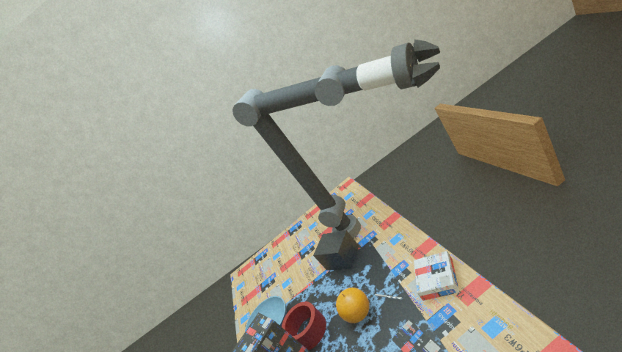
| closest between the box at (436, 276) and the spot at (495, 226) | the box at (436, 276) |
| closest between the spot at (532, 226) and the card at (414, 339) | the card at (414, 339) |
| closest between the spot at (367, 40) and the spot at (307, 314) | the spot at (307, 314) |
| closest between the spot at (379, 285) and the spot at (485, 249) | the spot at (379, 285) |
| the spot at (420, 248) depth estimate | 785 mm |
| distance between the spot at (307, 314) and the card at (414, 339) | 289 mm |
